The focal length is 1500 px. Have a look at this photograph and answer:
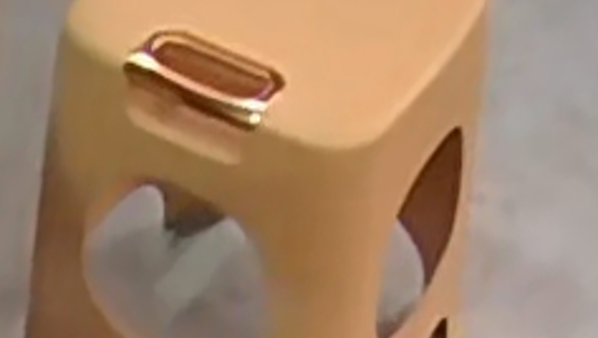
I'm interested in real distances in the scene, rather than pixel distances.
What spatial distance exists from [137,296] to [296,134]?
66.1 cm

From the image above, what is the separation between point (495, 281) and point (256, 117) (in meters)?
0.726

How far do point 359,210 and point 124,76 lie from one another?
0.214 meters

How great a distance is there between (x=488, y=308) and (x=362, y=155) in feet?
1.808

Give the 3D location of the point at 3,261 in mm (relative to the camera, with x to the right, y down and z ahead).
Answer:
(-318, 99, 1599)

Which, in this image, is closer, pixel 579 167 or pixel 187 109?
pixel 187 109

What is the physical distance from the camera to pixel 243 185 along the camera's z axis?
1125mm

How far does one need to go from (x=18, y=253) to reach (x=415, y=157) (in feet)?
1.871

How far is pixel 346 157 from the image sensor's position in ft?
3.711

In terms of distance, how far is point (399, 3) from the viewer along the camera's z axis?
125.2cm

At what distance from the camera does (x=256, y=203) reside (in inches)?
44.76

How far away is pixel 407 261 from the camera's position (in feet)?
5.430

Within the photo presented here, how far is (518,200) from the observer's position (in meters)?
1.780

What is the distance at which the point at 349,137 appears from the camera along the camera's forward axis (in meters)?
1.126

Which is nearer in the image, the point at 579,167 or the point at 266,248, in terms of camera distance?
the point at 266,248

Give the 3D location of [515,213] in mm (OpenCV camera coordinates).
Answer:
(257, 53, 1782)

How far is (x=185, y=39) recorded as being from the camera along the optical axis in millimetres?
1193

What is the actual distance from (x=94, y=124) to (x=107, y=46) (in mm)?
70

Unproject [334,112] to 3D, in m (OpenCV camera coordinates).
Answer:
(0.027, -0.043, 1.138)

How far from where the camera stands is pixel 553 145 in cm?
177.8
